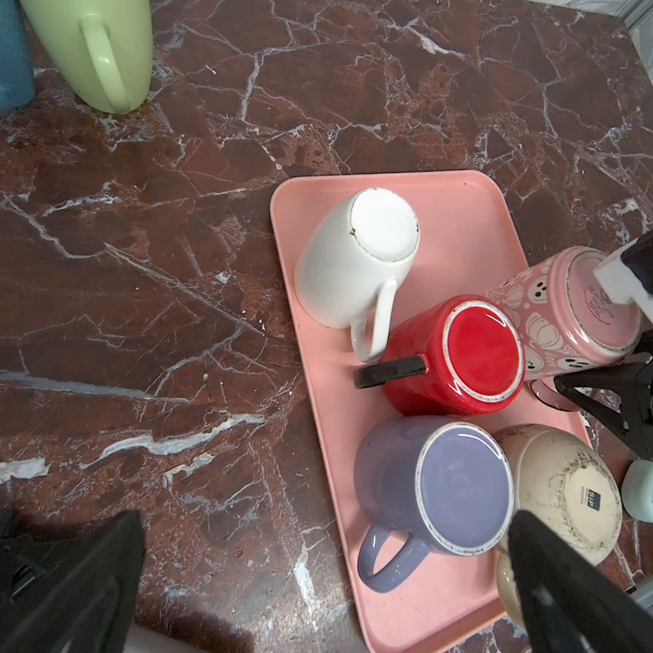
**Question:** Which side of the photo is the pink tray at <442, 606> not on, left or right?
**Answer:** Left.

**Question:** In a horizontally flipped copy of this photo, is the pink mug at <580, 332> to the left or right of the green mug at <94, 35>?
**Answer:** Left.

**Question:** From the camera's view, is it untrue that the green mug at <94, 35> is not to the left of the pink mug at <580, 332>?
**Answer:** Yes.

**Question:** Suppose the image were accidentally flipped top-to-bottom. On which side of centre would the pink tray at <442, 606> then be, left or right?
**Answer:** Right.

